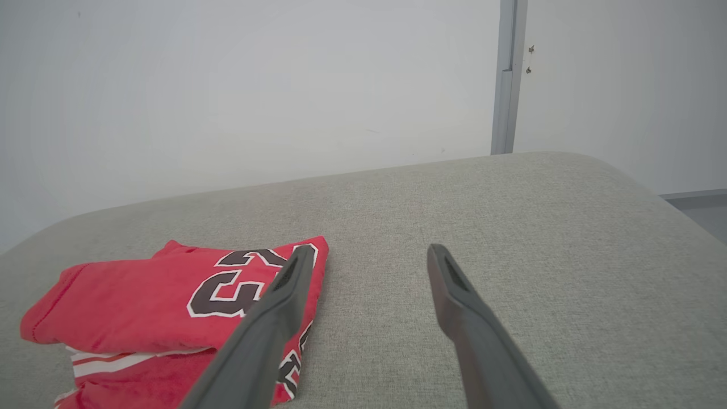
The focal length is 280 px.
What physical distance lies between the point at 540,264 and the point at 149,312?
30.7cm

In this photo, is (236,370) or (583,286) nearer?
(236,370)

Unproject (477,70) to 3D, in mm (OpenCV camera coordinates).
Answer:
(222, -258, 538)

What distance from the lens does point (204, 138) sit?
24.92 inches

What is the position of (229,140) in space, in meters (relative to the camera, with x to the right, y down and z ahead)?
(-0.301, -0.145, 0.634)

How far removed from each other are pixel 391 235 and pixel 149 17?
2.019 feet

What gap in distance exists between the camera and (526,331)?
0.191 m

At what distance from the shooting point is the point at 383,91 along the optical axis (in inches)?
22.29

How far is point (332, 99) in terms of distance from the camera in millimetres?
579

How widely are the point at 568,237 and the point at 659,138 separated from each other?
66.2 cm

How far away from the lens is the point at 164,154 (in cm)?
65.7

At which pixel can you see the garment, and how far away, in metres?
[142,300], 0.211 metres

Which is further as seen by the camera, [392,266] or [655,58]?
[655,58]

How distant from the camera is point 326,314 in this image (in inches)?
8.98

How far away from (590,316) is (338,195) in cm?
28.7

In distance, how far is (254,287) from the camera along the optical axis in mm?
205

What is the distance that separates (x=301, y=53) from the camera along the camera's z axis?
0.535 meters

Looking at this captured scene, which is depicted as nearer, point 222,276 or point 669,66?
point 222,276
